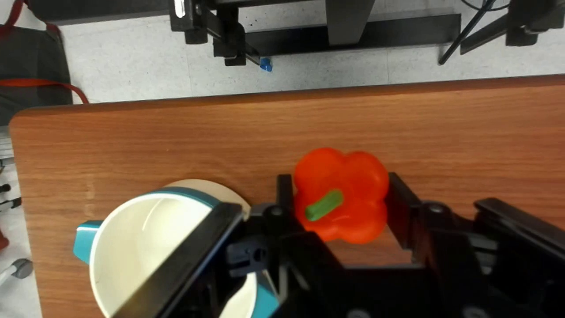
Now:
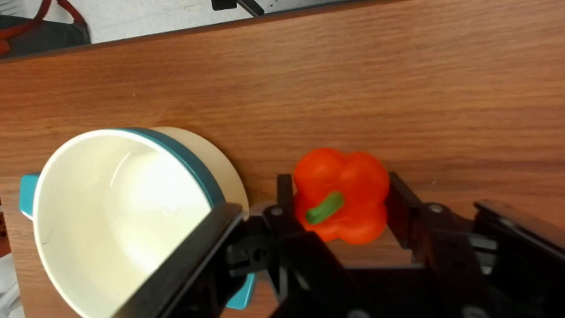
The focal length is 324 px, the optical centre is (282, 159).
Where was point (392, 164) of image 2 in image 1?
hidden
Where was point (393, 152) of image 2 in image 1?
hidden
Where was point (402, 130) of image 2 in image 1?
hidden
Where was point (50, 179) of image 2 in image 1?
[105, 230]
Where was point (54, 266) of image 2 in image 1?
[105, 303]
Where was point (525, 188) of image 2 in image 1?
hidden
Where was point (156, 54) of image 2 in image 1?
[188, 119]
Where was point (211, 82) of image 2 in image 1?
[236, 144]
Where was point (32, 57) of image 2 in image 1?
[71, 111]
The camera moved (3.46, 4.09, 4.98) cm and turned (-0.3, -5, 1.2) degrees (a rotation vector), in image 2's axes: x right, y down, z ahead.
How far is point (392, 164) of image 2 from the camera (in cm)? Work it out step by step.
Match in image 1: hidden, so can't triangulate
Depth: about 21.1 cm
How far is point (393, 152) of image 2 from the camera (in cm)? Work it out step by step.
Match in image 1: hidden, so can't triangulate
Depth: about 21.0 cm
